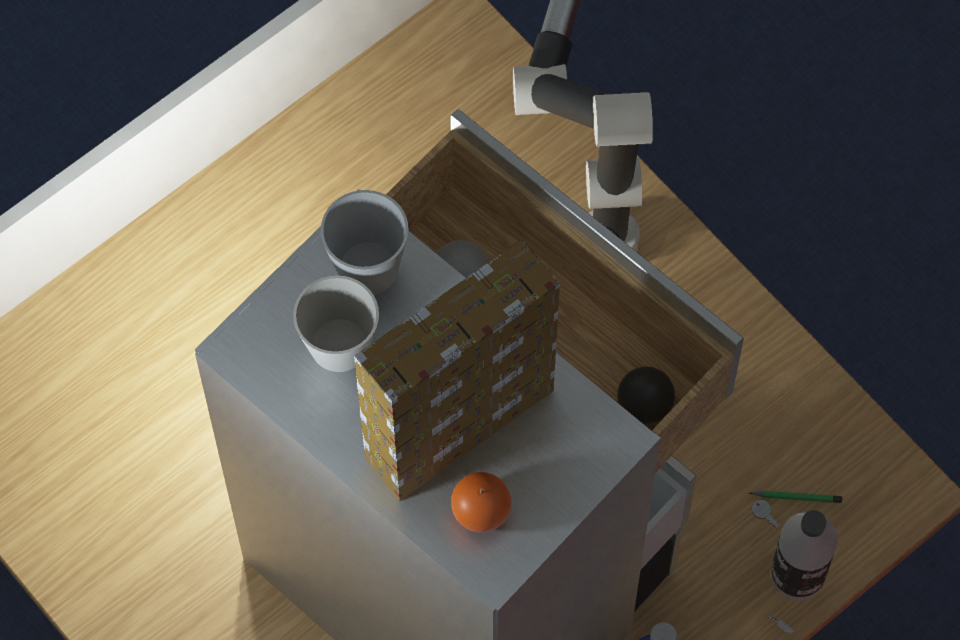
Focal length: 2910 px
Question: How far is the bottle at pixel (803, 555) to the box at pixel (458, 369)?
Answer: Approx. 0.9 m.

Question: Identify the one closer to the camera: the box at pixel (458, 369) or the bottle at pixel (803, 555).
Answer: The box.

Question: The point at (434, 67) vs the point at (603, 248), which is nearer the lens?
Answer: The point at (603, 248).

Question: Please compute the straight-line distance between the point at (767, 447) and the cup at pixel (365, 237).
Answer: Approx. 0.8 m.

